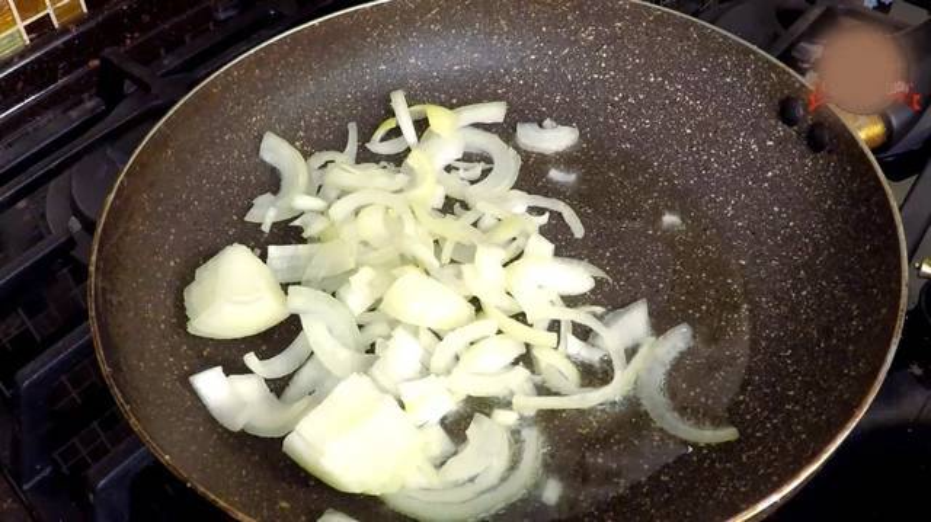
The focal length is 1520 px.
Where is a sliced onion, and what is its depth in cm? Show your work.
Pixel: (659, 393)
Edge pixels: (655, 342), (694, 442)
Span in the image = √((694 − 655)² + (442 − 342)²) = 107 px
Physical span ≈ 3.6 cm
Depth = focal length × physical span ÷ span in the image = 1520 × 3.6 ÷ 107 = 51.1 cm
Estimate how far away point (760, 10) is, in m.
0.629
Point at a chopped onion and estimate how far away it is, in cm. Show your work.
Pixel: (354, 438)
Edge pixels: (297, 426), (425, 458)
Span in the image = √((425 − 297)² + (458 − 426)²) = 132 px
Physical span ≈ 4.1 cm
Depth = focal length × physical span ÷ span in the image = 1520 × 4.1 ÷ 132 = 47.2 cm
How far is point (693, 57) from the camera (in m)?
0.581
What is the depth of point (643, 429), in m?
0.500
